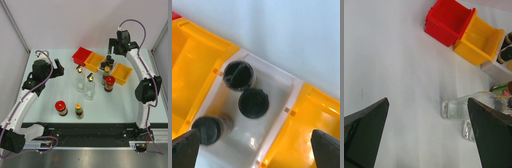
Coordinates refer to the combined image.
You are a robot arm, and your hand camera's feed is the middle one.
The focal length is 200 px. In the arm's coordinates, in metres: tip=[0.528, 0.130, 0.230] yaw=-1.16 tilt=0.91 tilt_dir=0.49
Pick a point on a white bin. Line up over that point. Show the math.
White bin: pixel (271, 69)
Going straight down, the gripper lands at: (268, 122)
Error right in the image ≈ 0.009 m
Error up in the image ≈ 0.088 m
Image right, in the arm's axes = (cos(yaw), sin(yaw)) = (cos(-1.16), sin(-1.16)) = (0.399, -0.917)
Image up, in the arm's axes = (-sin(yaw), cos(yaw)) = (0.917, 0.399)
Move = error right × image right + error up × image up = 0.009 × (0.399, -0.917) + 0.088 × (0.917, 0.399) = (0.084, 0.027) m
New position = tip + move = (0.528, 0.130) + (0.084, 0.027) = (0.612, 0.157) m
Distance to move = √(0.084² + 0.027²) = 0.088 m
Lined up already (within 0.02 m)? 0.088 ≥ 0.02, so no
